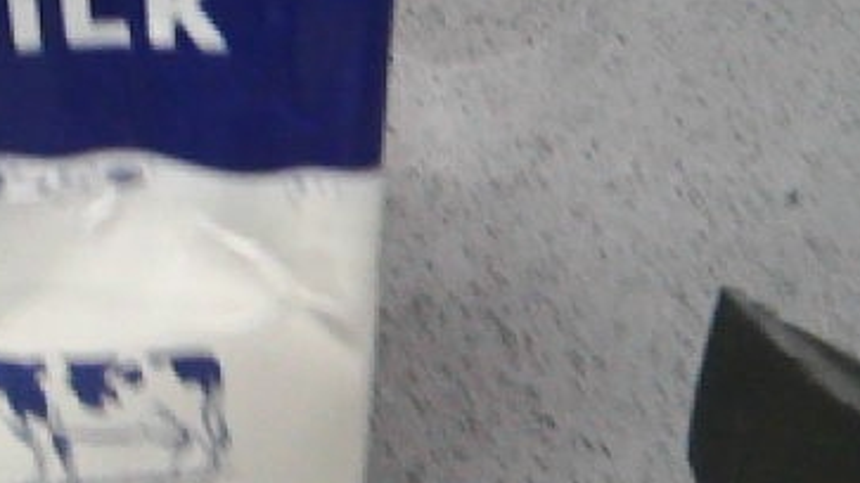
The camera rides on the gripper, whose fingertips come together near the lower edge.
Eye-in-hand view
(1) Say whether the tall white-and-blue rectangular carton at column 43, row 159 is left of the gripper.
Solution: Yes.
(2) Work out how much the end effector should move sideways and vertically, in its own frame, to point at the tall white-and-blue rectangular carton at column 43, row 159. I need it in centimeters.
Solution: Move the gripper 2.7 centimeters left and 2.3 centimeters up.
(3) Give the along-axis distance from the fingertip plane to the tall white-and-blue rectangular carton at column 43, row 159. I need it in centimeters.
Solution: 2.6 centimeters ahead.
